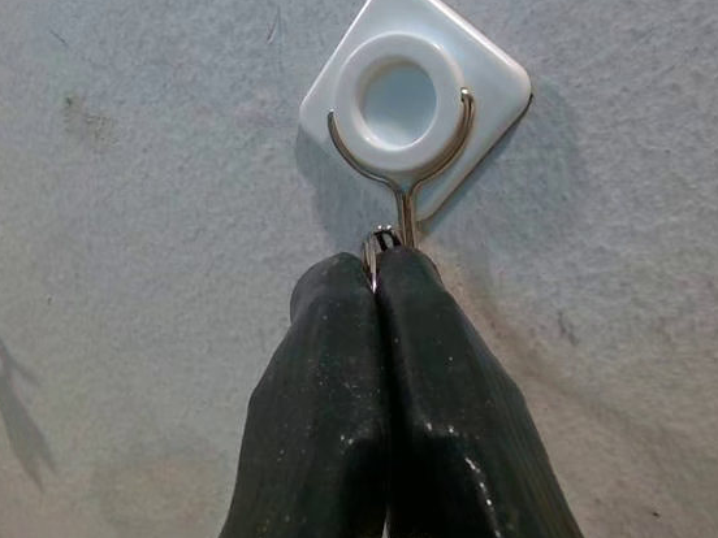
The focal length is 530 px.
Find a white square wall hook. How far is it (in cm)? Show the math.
Position in the image: (398, 69)
Edges: (339, 42), (483, 156)
Span in the image = √((483 − 339)² + (156 − 42)²) = 184 px
Actual span ≈ 4.2 cm
Depth = focal length × actual span / span in the image = 530 × 4.2 / 184 = 12.1 cm
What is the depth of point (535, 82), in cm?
10.4
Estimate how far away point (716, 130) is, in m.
0.091
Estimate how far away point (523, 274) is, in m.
0.113
